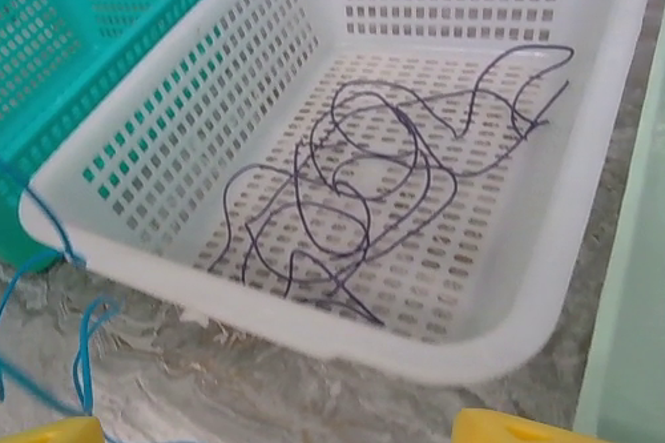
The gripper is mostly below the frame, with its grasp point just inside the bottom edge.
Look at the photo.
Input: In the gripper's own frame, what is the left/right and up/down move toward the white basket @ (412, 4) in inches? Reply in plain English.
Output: 4.5 inches right and 2.6 inches up, roughly.
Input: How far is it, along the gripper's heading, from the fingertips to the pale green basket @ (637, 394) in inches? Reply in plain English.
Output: Roughly 4.4 inches ahead of the tips.
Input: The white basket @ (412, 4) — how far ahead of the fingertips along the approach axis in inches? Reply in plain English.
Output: Approx. 15.1 inches.
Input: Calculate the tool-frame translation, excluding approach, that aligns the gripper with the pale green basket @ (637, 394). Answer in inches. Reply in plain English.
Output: Shift 6.5 inches right and 3.5 inches down.
